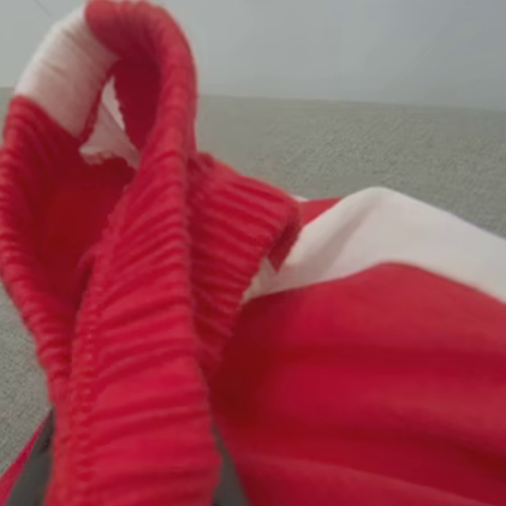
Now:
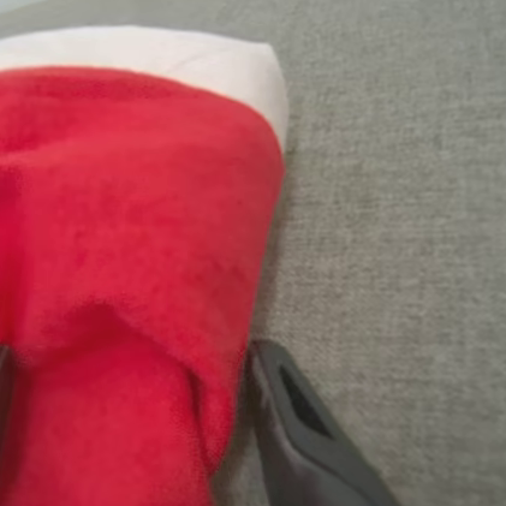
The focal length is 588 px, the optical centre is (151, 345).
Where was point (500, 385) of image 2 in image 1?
out of view
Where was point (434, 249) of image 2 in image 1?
out of view
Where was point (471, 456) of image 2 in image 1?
out of view
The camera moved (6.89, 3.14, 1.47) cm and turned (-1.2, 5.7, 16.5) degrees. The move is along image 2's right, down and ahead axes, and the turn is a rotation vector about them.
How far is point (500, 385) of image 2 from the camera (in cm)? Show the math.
Same point in image 1: out of view, so can't triangulate
Depth ≈ 8.6 cm
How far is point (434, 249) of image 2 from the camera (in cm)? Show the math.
Same point in image 1: out of view, so can't triangulate
Depth ≈ 10.3 cm
